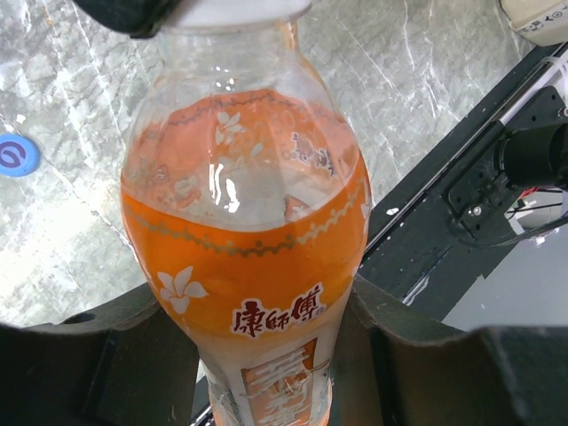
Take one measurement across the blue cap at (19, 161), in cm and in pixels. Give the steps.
Physical size ≈ 3.0 cm
Edges: (19, 136), (19, 176)
Size in pixels = 176 - 136 = 40 px
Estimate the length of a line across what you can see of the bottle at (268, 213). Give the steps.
Physical size ≈ 5.4 cm
Edges: (122, 213), (369, 213)
Size in pixels = 369 - 122 = 247 px
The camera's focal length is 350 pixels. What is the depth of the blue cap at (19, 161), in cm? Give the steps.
Depth = focal length * physical size / size in pixels = 350 * 3.0 / 40 = 26.2 cm
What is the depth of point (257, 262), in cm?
6.4
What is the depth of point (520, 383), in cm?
3.1
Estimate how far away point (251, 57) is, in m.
0.065
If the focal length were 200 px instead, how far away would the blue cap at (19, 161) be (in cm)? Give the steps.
Depth = focal length * physical size / size in pixels = 200 * 3.0 / 40 = 15.0 cm
